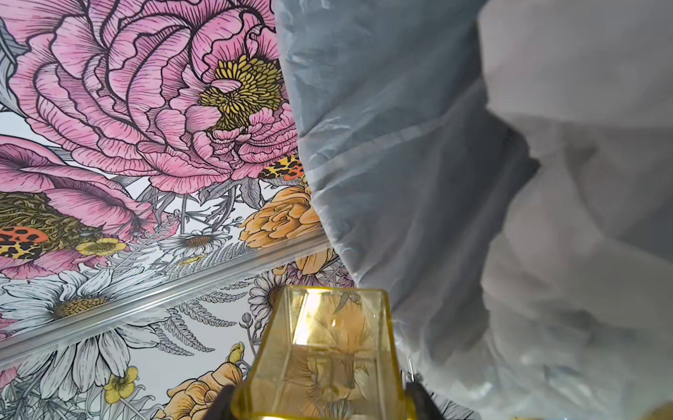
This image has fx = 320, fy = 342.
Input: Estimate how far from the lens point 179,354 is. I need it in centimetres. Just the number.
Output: 65.7
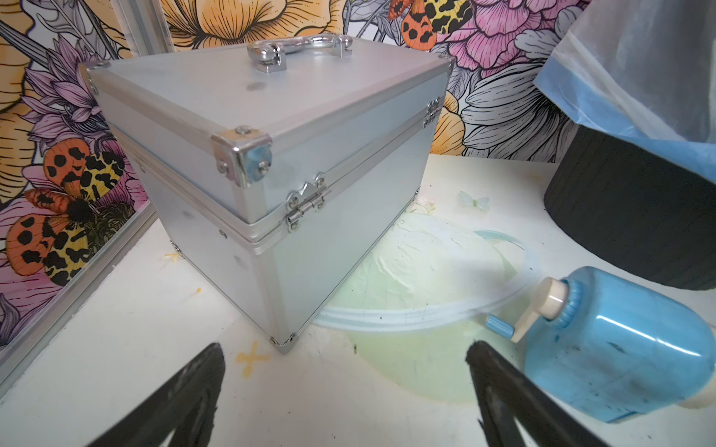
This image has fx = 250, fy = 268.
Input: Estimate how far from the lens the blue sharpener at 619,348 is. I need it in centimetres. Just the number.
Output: 13.9
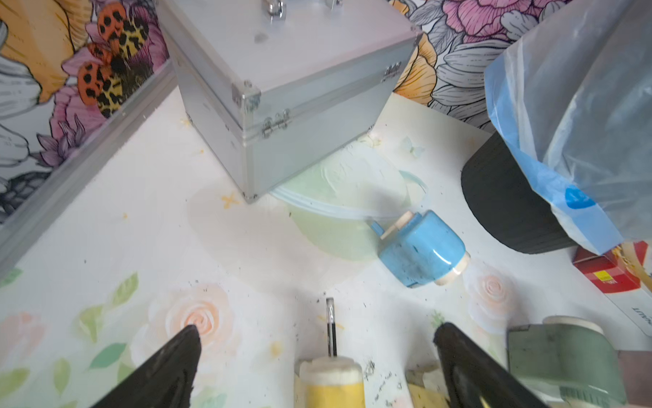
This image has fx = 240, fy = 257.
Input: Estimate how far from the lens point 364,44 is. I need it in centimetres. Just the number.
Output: 25.5
